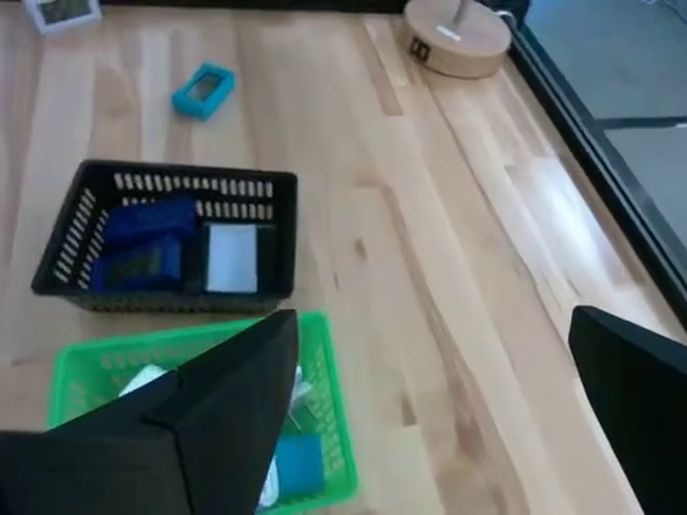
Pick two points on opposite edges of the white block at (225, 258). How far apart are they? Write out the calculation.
Physical size: about 3.6 cm
Opposite edges: (208, 258), (256, 258)
Apparent size = 256 - 208 = 48 px
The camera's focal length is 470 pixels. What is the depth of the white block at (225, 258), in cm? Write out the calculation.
Distance = focal length * physical size / apparent size = 470 * 3.6 / 48 = 35.2 cm
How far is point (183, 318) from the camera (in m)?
0.340
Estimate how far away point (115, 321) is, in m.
0.329
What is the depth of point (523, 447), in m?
0.339
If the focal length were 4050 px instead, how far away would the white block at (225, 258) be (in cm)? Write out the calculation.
Distance = focal length * physical size / apparent size = 4050 * 3.6 / 48 = 303.8 cm
